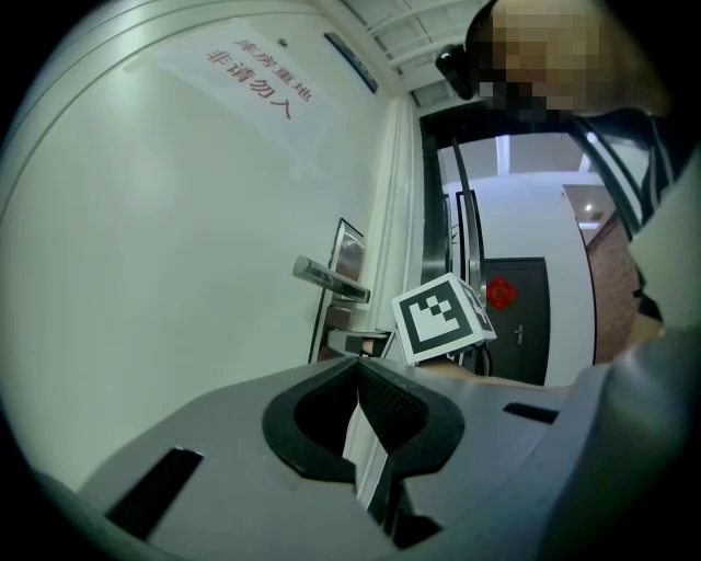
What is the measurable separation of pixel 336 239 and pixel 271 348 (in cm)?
19.3

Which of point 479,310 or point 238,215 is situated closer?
point 479,310

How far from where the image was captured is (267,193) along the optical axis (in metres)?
0.181

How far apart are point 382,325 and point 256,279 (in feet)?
0.781

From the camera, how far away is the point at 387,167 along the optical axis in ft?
1.297

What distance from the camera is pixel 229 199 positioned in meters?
0.147

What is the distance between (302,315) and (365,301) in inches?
3.55

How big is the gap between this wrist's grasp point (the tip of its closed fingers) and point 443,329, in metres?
0.067

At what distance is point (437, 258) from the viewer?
0.542 metres

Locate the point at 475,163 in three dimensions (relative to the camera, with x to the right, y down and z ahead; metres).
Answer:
(2.769, -2.580, 2.747)

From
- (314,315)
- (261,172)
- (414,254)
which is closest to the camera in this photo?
(261,172)

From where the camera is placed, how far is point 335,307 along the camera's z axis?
0.853ft

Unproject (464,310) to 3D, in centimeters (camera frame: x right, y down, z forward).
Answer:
(9.1, 2.6, 11.7)

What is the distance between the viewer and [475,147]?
246.5 cm

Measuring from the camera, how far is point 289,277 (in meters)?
0.209

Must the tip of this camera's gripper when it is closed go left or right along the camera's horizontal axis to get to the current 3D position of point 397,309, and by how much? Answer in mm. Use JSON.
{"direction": "right", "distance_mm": 35}

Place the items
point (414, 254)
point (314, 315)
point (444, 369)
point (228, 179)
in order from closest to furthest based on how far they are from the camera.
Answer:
1. point (444, 369)
2. point (228, 179)
3. point (314, 315)
4. point (414, 254)

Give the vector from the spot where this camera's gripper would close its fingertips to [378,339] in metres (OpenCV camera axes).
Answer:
(0.020, 0.013, 0.064)

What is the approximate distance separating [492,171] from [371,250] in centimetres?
461.8

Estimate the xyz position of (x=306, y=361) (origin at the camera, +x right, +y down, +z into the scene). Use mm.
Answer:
(-68, 122, 223)

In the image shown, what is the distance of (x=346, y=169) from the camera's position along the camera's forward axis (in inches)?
11.68

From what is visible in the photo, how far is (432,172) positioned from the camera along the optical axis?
26.78 inches

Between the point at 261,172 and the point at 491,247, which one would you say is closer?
the point at 261,172

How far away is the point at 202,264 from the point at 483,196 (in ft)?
15.345

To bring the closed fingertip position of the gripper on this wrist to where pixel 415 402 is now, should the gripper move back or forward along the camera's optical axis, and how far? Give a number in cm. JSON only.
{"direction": "back", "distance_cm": 5.0}

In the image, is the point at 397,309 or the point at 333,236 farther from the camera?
the point at 333,236

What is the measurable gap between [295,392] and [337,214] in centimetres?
27.1
